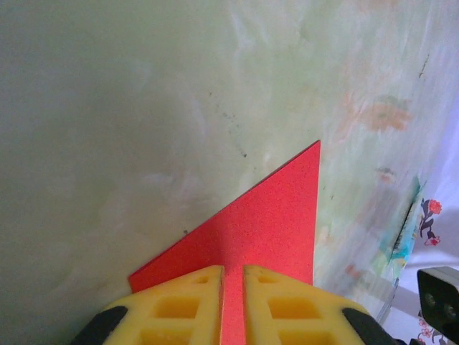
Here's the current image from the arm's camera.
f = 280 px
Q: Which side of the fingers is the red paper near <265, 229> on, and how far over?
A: 13 mm right
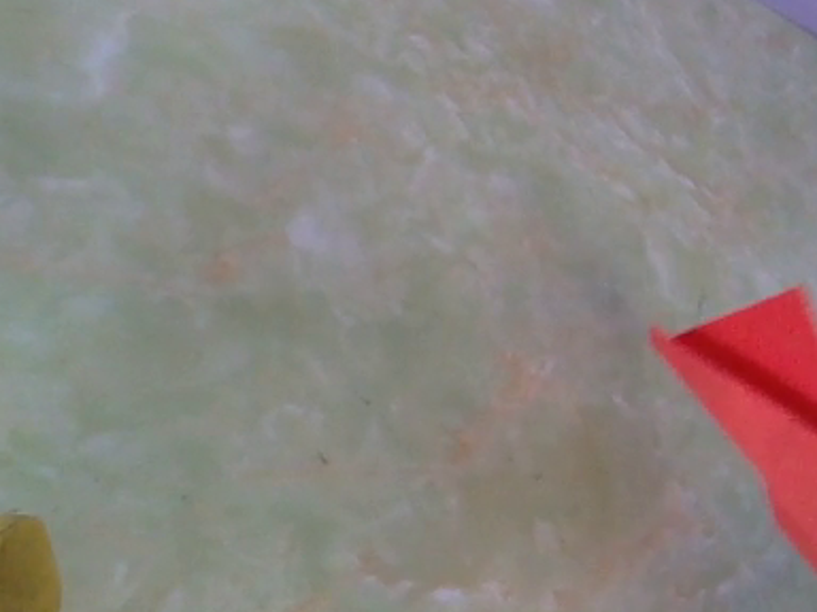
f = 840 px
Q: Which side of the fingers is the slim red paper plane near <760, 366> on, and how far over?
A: 115 mm right
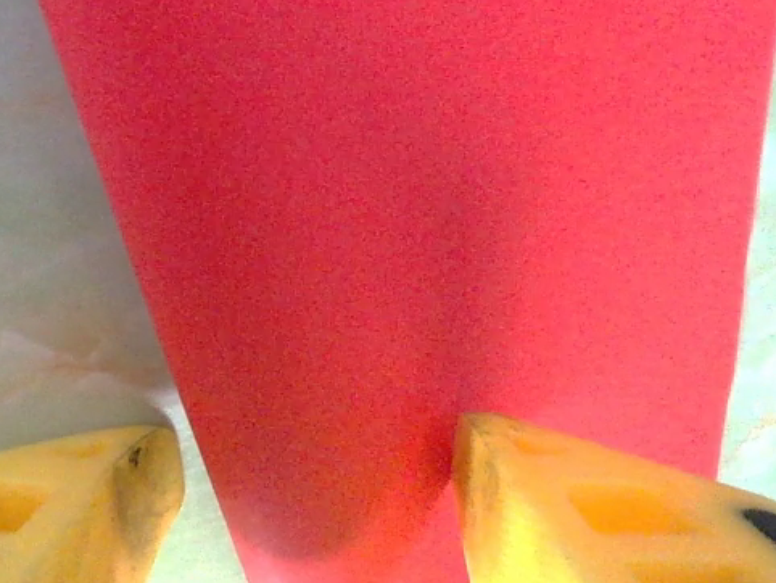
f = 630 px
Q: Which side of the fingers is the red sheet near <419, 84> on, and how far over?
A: 13 mm right
